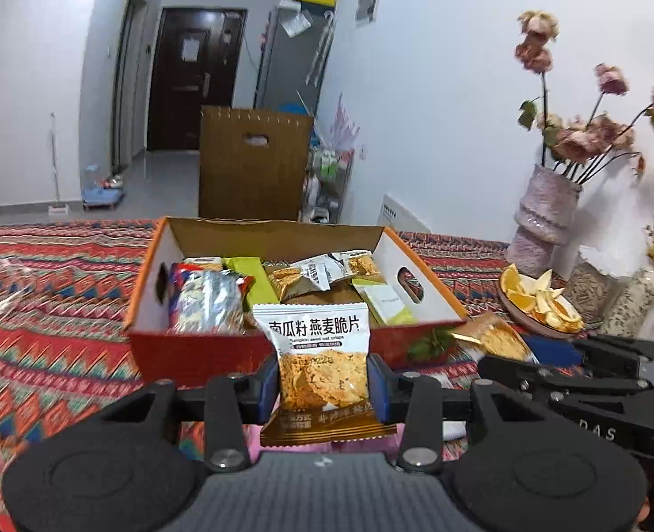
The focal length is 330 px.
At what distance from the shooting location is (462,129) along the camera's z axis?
1.049 meters

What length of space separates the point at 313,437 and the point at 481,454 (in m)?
0.084

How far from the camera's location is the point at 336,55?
2295 mm

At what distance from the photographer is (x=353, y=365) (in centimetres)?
14.5

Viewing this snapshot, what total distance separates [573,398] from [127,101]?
13.779 ft

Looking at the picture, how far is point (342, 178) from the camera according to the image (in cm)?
203.1

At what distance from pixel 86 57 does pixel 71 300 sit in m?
2.547

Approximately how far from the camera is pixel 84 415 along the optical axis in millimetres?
202

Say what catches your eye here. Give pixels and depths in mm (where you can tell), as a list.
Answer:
- patterned tablecloth (53, 304): 297 mm
- vase (544, 216): 577 mm
- pumpkin seed oat crisp packet (321, 353): 148 mm
- orange cardboard box (150, 269): 300 mm
- green packet (252, 270)

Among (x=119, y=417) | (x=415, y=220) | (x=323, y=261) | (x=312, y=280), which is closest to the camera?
(x=119, y=417)

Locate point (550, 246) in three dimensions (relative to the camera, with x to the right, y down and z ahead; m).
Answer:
(0.493, -0.048, 0.607)

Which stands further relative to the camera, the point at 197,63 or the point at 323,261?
the point at 197,63

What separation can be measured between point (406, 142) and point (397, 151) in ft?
0.287

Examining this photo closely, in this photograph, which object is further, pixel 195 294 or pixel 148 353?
pixel 195 294

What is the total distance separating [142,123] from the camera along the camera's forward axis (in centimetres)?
363.8

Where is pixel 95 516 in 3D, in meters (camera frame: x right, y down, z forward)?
(-0.038, 0.041, 0.032)

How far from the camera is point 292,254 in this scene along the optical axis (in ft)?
1.554

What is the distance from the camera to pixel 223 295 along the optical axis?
1.037 feet
